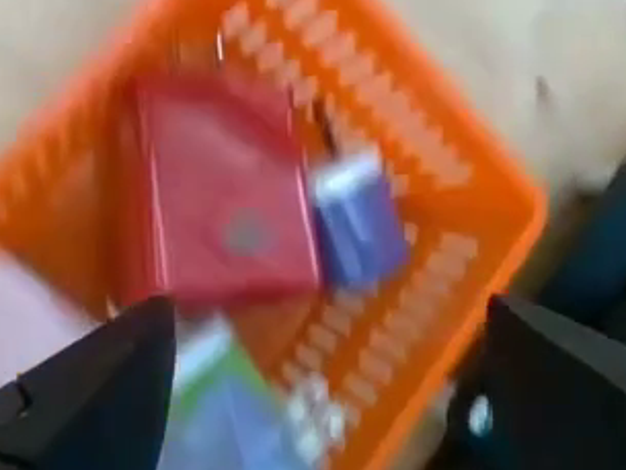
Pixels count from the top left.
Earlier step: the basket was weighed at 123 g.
Q1. depth of the orange tray @ (434, 154)
In cm, please.
A1. The orange tray @ (434, 154) sits about 18.6 cm away.

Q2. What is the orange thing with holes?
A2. It is a plastic basket.

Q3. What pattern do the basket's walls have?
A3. Rows of small holes.

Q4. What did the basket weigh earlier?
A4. It weighed 123 g.

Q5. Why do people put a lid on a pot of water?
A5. A lid traps heat, so the water boils faster.

Q6. Which sits closer to the camera, the small lavender block @ (356, 220) or the red packet @ (220, 196), in this frame?
A6. The nearer one is the red packet.

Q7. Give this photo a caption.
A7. A blurry view from above of an orange basket holding a few colourful items.

